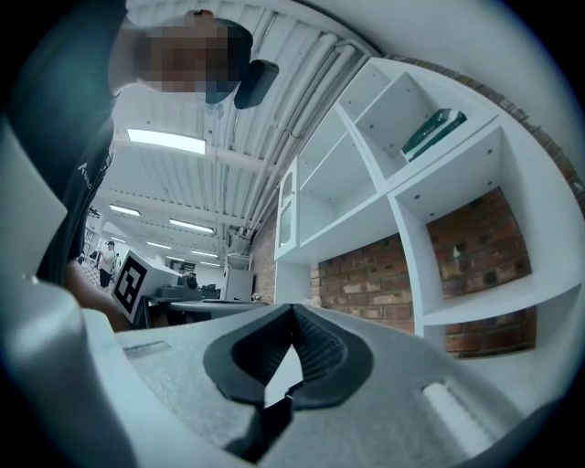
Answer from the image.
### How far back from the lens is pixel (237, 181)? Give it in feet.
7.8 ft

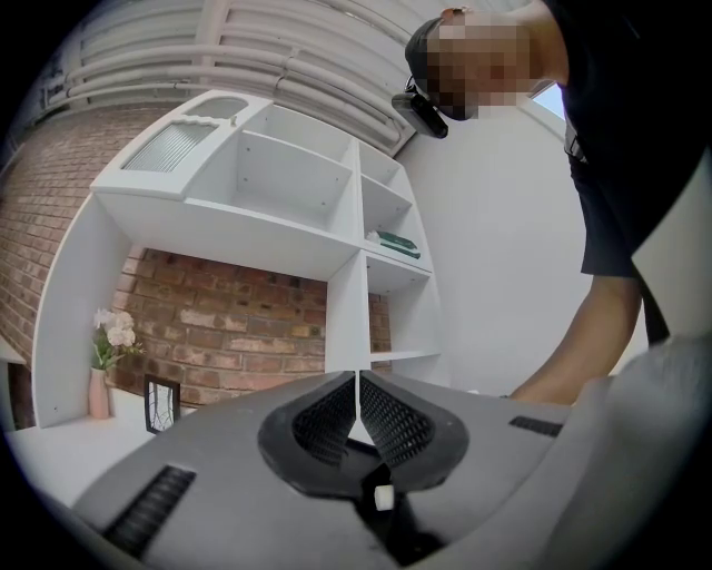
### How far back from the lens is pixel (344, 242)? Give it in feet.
1.3 ft

